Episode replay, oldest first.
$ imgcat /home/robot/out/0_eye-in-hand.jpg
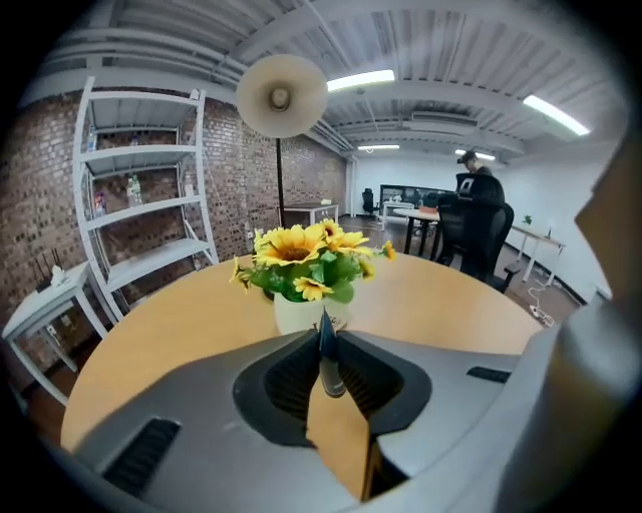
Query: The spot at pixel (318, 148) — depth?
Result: 3.59 metres
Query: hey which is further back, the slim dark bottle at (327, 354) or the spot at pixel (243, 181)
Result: The spot at pixel (243, 181)
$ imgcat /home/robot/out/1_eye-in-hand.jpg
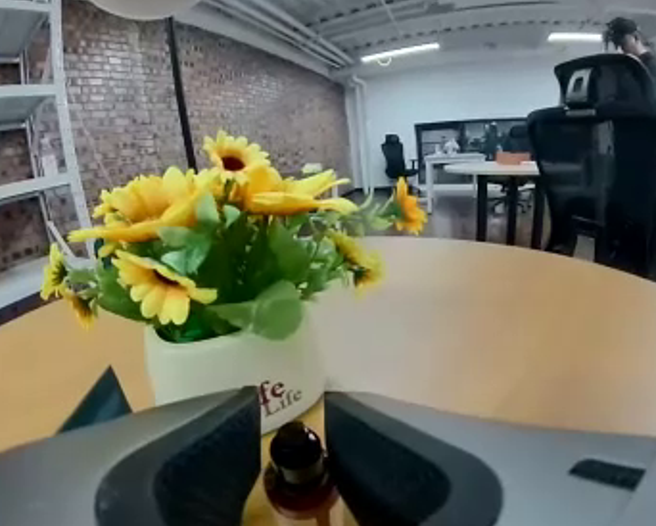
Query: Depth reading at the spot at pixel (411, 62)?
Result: 4.44 metres
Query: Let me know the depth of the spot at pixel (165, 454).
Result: 0.06 metres
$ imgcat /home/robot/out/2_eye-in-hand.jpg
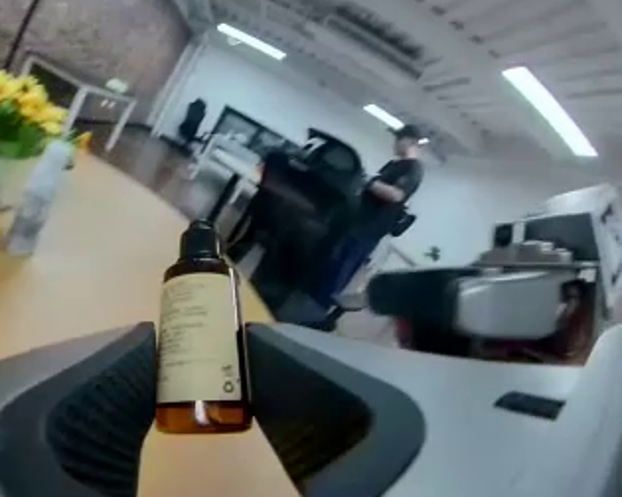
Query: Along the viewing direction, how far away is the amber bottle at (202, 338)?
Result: 0.10 metres
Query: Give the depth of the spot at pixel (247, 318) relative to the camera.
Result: 0.50 metres
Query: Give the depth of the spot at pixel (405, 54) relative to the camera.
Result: 3.61 metres
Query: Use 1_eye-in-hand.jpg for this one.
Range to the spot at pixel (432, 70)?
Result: 4.51 metres
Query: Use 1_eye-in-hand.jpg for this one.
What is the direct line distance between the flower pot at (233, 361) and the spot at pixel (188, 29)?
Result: 3.21 metres
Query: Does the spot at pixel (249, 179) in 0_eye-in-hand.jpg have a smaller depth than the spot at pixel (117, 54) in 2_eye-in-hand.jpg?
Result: Yes
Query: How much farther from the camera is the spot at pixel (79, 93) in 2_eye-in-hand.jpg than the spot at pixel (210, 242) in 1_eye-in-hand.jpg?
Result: 1.58 metres
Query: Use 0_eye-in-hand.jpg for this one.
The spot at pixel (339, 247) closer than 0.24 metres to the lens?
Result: Yes
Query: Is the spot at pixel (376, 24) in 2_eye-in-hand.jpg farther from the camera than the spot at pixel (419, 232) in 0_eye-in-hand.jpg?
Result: No
